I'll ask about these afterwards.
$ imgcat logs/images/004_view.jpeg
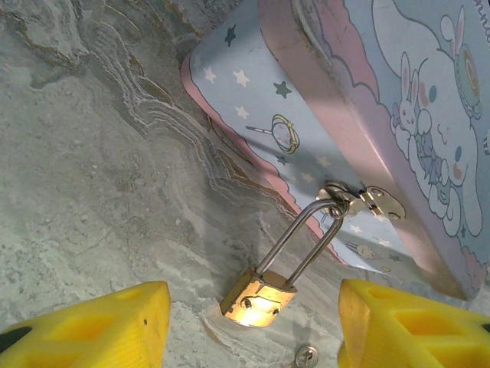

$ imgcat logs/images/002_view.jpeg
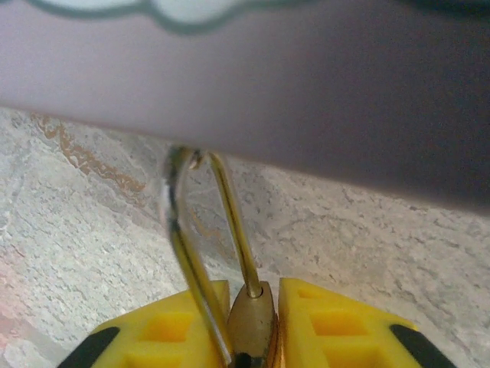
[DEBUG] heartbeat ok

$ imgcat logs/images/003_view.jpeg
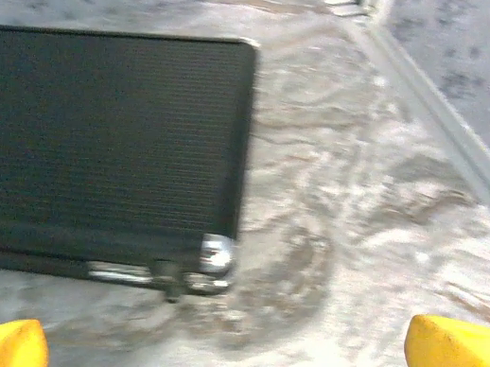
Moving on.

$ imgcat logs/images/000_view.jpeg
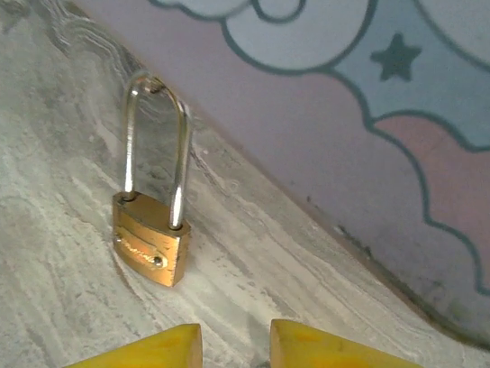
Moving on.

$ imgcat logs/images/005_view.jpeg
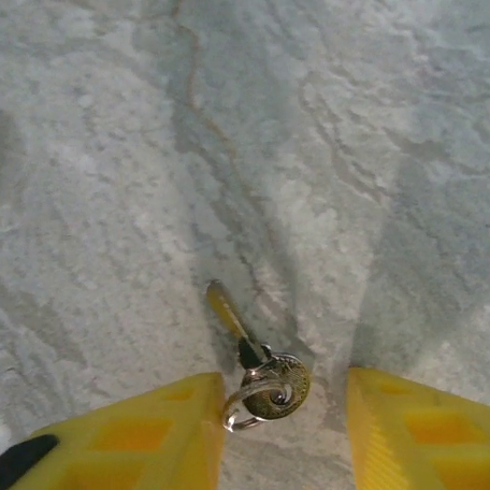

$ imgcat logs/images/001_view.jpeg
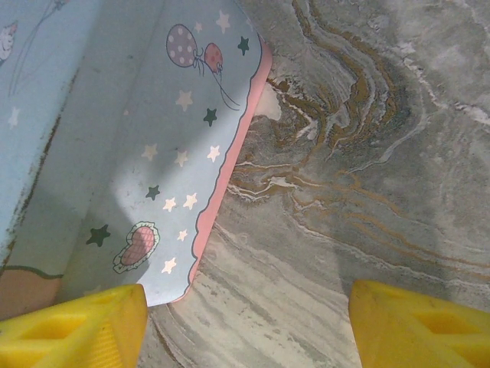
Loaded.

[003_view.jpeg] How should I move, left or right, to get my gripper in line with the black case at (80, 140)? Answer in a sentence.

The side of the gripper that the black case at (80, 140) is on is the left.

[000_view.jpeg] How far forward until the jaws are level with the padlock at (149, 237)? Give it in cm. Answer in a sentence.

The fingertips would come level with the padlock at (149, 237) after a forward move of 3.2 cm.

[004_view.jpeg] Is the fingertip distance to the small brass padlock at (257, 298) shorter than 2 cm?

no

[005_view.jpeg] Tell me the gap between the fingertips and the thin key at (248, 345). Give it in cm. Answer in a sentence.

The distance separating the thin key at (248, 345) from the fingertips is 1.4 cm.

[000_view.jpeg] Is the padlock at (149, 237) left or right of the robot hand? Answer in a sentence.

The lateral correction needed for the padlock at (149, 237) is to the left.

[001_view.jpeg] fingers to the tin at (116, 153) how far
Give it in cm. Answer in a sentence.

The distance separating the tin at (116, 153) from the fingertips is 5.8 cm.

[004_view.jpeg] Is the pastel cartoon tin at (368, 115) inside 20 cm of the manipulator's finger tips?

yes

